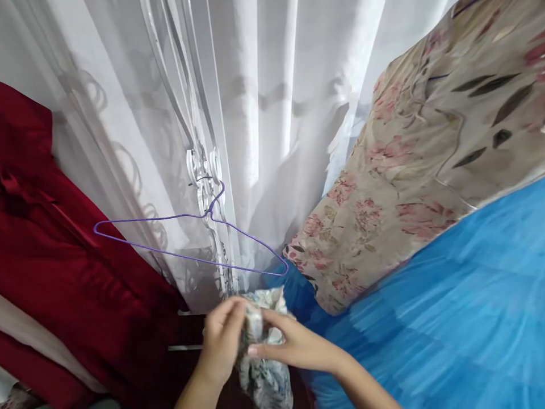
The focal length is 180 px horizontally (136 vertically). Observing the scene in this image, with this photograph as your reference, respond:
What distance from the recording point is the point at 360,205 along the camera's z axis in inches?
21.12

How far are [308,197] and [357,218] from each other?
21.8 centimetres

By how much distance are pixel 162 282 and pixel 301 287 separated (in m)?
0.674

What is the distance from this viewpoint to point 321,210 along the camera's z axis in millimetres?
652

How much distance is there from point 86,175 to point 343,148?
0.915m

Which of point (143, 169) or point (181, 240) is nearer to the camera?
point (143, 169)

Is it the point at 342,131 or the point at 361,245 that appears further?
the point at 342,131

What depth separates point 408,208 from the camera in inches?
15.85

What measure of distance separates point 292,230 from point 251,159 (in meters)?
0.458

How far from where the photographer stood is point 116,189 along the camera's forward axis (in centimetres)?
52.8

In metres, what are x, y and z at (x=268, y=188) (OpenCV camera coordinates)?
(-0.020, -0.077, 0.650)

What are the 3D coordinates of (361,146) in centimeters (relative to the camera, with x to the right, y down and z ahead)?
(22.9, -20.6, 52.3)

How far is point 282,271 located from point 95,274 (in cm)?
71.7

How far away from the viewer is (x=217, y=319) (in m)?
0.267

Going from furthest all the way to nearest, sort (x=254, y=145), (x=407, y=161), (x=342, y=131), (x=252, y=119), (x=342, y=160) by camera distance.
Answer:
(x=342, y=160)
(x=342, y=131)
(x=254, y=145)
(x=252, y=119)
(x=407, y=161)

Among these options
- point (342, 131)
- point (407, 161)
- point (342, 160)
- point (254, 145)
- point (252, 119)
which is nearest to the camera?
point (407, 161)

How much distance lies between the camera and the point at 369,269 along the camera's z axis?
1.606 ft

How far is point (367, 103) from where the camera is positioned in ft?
1.912

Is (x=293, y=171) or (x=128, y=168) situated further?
(x=293, y=171)

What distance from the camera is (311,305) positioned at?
718 millimetres

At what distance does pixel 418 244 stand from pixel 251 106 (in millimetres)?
542

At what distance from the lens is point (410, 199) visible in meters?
0.399

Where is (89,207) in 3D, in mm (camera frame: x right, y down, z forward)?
(-547, 14, 438)
